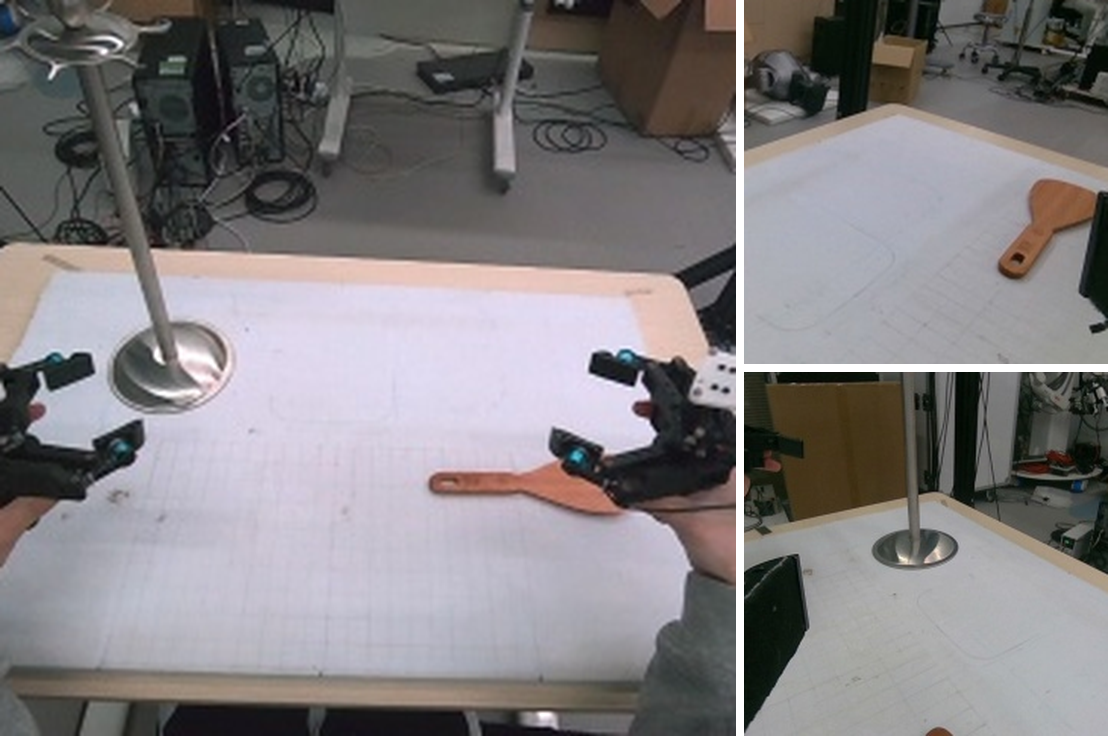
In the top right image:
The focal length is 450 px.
<question>What distance is the spatula at (1047, 222) from the camera at?
A: 50.3 cm
B: 26.1 cm</question>
<answer>A</answer>
<question>quick q: pixel (918, 106) farther from cam than pixel (786, 89)?
A: No
B: Yes</question>
<answer>B</answer>
<question>Estimate how far the spatula at (1047, 222) lies from pixel (786, 89) in the physical scene.
A: 146.2 cm
B: 226.2 cm</question>
<answer>B</answer>
